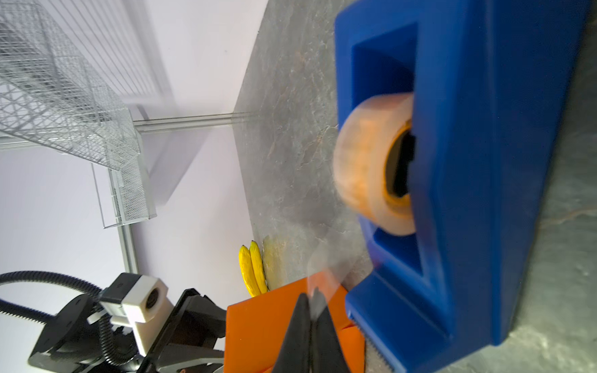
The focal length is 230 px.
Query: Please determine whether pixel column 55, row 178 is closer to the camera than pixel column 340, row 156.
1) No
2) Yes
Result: 1
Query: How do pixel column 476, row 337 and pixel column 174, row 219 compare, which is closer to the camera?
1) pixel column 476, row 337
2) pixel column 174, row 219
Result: 1
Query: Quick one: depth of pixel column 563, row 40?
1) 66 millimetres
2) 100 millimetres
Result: 1
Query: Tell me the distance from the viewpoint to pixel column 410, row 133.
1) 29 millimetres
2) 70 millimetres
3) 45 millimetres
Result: 2
